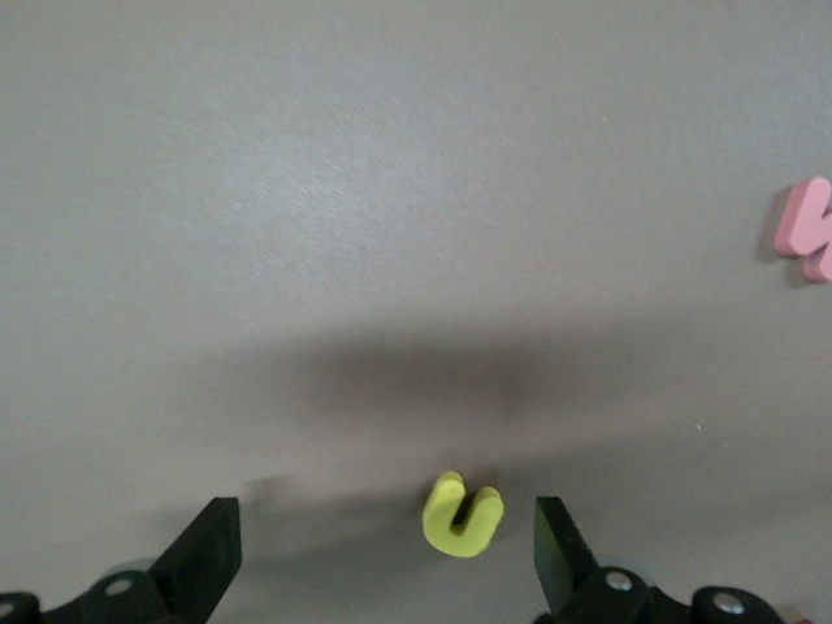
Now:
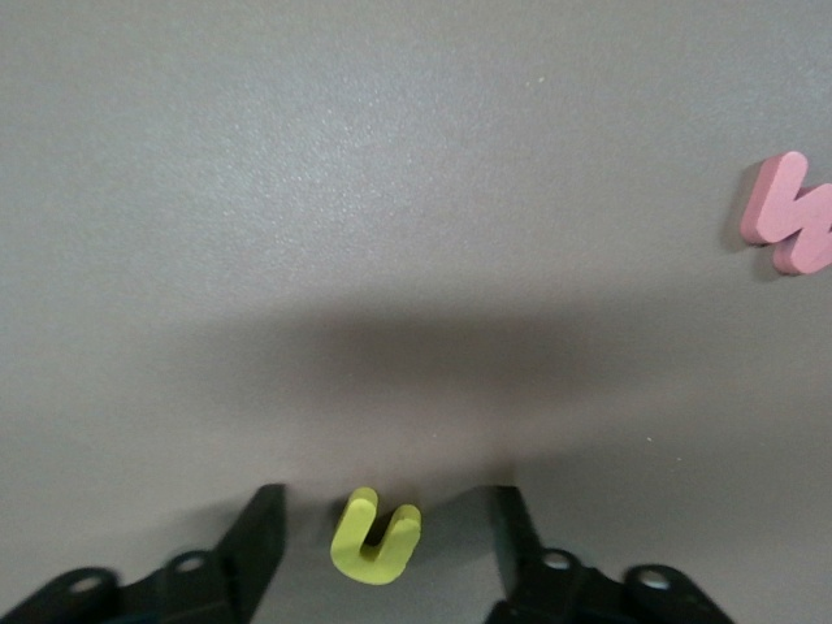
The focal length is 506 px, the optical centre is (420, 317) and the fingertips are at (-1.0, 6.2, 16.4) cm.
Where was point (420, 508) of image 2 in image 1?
[499, 490]
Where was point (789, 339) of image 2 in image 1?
[819, 339]
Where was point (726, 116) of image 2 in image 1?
[759, 148]
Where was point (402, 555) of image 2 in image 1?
[486, 531]
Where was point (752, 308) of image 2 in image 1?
[784, 312]
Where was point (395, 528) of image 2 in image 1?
[479, 507]
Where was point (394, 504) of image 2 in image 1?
[477, 485]
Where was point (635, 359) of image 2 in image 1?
[669, 362]
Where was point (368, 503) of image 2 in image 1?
[457, 484]
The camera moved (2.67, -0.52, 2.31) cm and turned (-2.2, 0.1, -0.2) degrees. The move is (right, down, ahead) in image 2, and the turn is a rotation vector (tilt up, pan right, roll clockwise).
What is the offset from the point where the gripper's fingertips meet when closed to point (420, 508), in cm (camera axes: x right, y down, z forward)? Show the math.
Same point in image 1: (499, 490)
Lens distortion: small
Without the rotation = (499, 490) rotated by (2.2, -0.1, 0.2) degrees = (497, 469)
Shift in x = 497 − 420 = 77 px
Pixels from centre = 497 − 420 = 77 px
Depth = (focal length × move right − pixels from centre × move ahead) / shift = (506 × 2.67 − 77 × 2.31) / 77 = (1351.02 − 177.87) / 77 = 1173.15 / 77 = 15.2 cm
Right of the camera = (x − centre x) × depth / focal length = (420 − 420) × 15.2 / 506 = 0.0 cm
Down from the camera = (y − centre y) × depth / focal length = (508 − 317) × 15.2 / 506 = 5.7 cm
From the fingertips = (right, down, depth) − fingertips = (0.0, 5.7, 15.2) − (-1.0, 6.2, 16.4) = (1.0, -0.5, -1.2) cm
Between the fingers? yes
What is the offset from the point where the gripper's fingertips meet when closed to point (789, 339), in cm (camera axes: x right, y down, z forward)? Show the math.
Same point in image 1: (819, 339)
Lens distortion: small
Without the rotation = (819, 339) rotated by (2.2, -0.1, 0.2) degrees = (817, 321)
Shift in x = 817 − 789 = 28 px
Pixels from centre = 817 − 420 = 397 px
Depth = (focal length × move right − pixels from centre × move ahead) / shift = (506 × 2.67 − 397 × 2.31) / 28 = (1351.02 − 917.07) / 28 = 433.95 / 28 = 15.5 cm
Right of the camera ≈ 11.5 cm
Down from the camera ≈ 0.7 cm
From the fingertips = (right, down, depth) − fingertips = (11.5, 0.7, 15.5) − (-1.0, 6.2, 16.4) = (12.5, -5.5, -0.9) cm
Between the fingers? no
